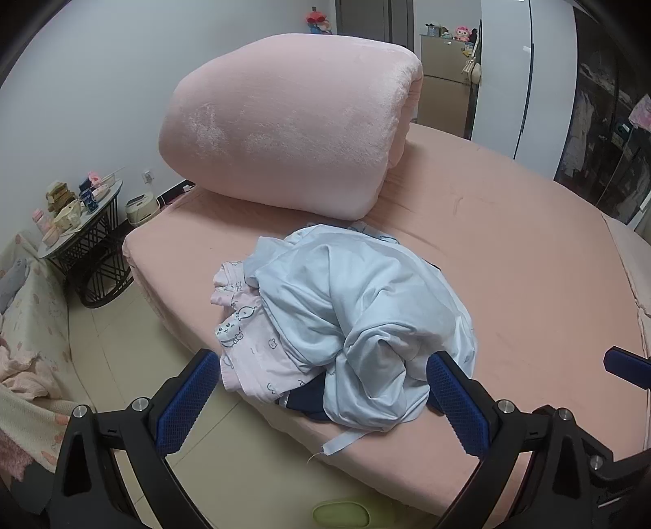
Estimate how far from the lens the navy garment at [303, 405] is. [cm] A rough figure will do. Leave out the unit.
27
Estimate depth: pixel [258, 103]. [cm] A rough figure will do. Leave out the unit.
33
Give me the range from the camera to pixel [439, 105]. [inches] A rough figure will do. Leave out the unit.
61
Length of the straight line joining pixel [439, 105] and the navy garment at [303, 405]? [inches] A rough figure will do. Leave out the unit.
89
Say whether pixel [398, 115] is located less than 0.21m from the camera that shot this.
no
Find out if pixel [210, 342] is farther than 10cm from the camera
yes
